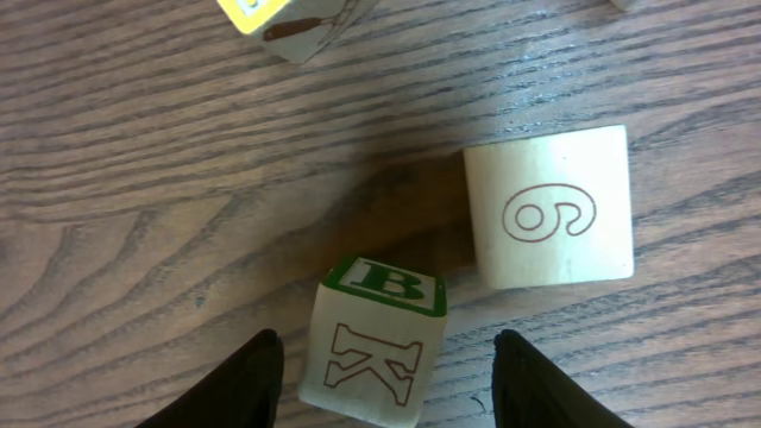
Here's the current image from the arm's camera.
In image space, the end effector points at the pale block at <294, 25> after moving up.
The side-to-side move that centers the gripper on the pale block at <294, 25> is 0.019 m to the left.
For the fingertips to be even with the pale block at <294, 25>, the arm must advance 0.025 m.
